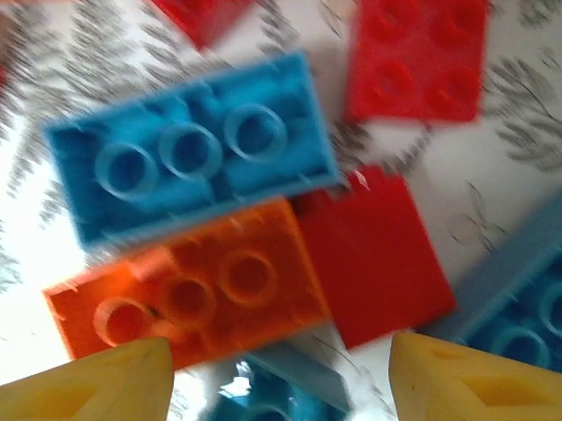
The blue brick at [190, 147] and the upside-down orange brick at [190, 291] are 0.036 m apart.
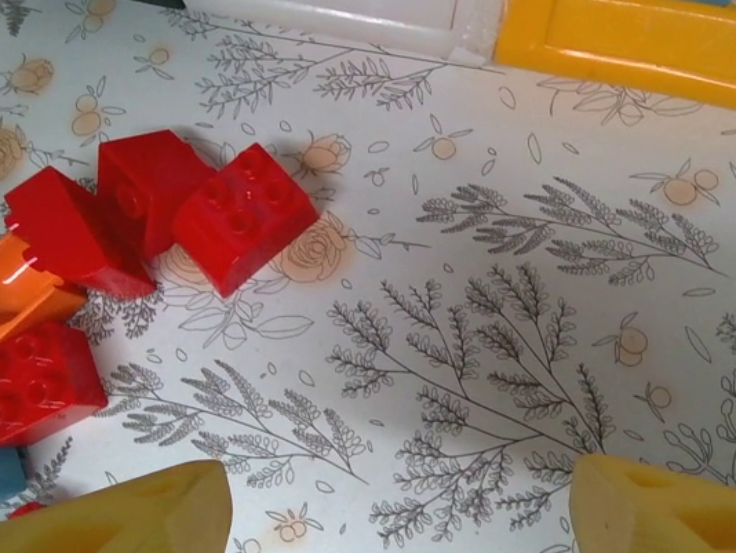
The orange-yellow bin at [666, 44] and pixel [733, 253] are 0.077 m apart.
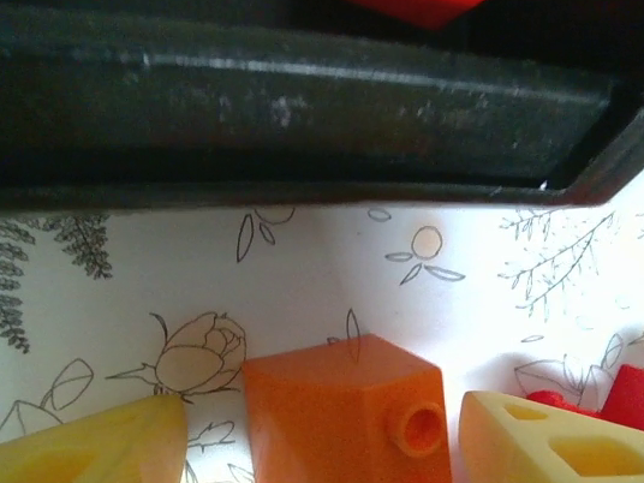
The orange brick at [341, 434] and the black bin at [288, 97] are 0.052 m apart.
